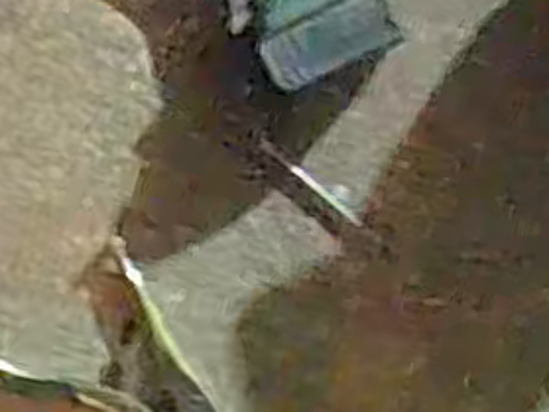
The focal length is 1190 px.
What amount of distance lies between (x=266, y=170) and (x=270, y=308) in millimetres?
114

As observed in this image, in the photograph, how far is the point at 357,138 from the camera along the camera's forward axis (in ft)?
3.21

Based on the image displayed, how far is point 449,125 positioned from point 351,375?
0.739 ft

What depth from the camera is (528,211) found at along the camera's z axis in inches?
38.89

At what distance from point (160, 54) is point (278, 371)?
273 millimetres

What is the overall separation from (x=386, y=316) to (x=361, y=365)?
47 mm

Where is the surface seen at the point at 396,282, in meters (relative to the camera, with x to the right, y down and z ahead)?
(0.102, 0.064, 0.997)

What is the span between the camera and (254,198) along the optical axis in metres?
0.98

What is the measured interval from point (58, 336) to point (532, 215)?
0.40 metres

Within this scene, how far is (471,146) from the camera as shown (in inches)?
38.67

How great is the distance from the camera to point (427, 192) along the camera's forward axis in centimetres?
98.9

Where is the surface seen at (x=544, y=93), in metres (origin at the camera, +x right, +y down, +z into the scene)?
(0.223, -0.094, 0.973)

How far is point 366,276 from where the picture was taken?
39.17 inches

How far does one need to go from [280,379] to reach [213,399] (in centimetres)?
5.6

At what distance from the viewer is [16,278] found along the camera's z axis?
99.7 cm

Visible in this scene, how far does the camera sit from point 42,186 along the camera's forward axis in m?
0.99

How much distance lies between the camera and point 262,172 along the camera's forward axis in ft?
3.21

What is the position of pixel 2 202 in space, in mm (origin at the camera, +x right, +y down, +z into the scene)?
(-209, -3, 992)
